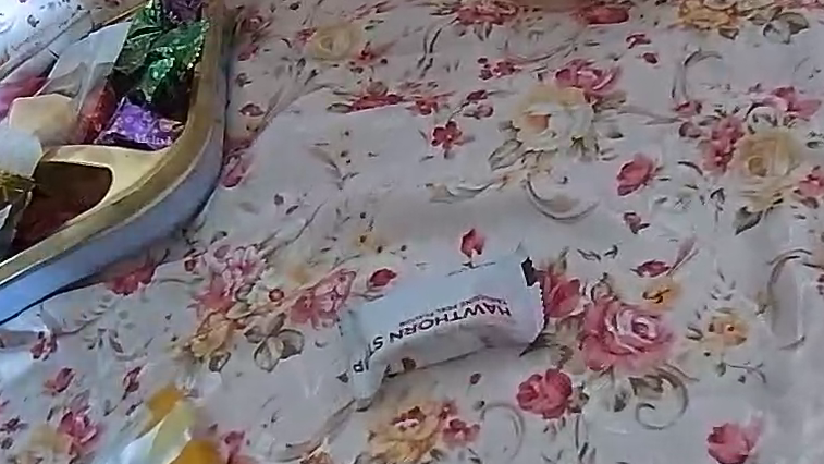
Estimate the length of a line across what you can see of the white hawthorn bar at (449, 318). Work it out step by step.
Real span ≈ 6.4 cm
Edge pixels: (351, 350), (541, 290)
Span in the image = √((541 − 351)² + (350 − 290)²) = 199 px
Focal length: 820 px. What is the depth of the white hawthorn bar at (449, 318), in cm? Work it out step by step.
Depth = focal length × real span / span in the image = 820 × 6.4 / 199 = 26.4 cm
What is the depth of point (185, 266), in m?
0.309
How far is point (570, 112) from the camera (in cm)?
30.3
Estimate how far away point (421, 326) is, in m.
0.255
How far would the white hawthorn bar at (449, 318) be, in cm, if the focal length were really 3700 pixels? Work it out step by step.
Depth = focal length × real span / span in the image = 3700 × 6.4 / 199 = 119.0 cm
